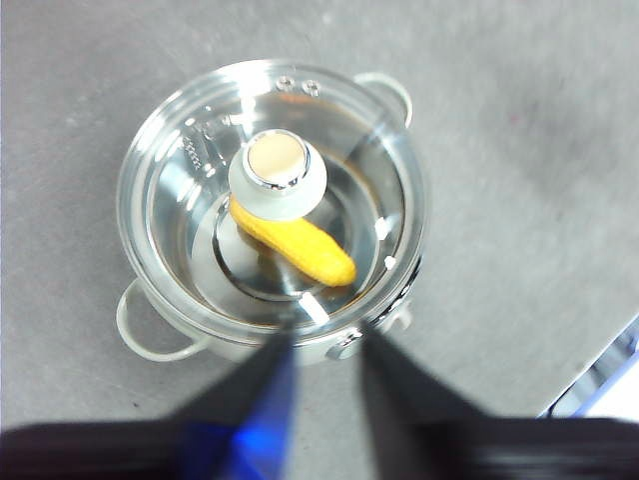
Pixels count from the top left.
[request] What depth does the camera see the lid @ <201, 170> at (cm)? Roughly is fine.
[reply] ~41 centimeters
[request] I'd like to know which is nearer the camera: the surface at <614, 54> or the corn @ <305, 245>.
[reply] the corn @ <305, 245>
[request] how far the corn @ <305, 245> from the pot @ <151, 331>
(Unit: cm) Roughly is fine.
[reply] ~19 centimeters
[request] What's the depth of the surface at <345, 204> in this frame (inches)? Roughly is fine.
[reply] ~18 inches
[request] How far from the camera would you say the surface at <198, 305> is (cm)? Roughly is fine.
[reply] ~33 centimeters
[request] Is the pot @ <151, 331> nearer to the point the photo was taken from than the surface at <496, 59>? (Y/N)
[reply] Y
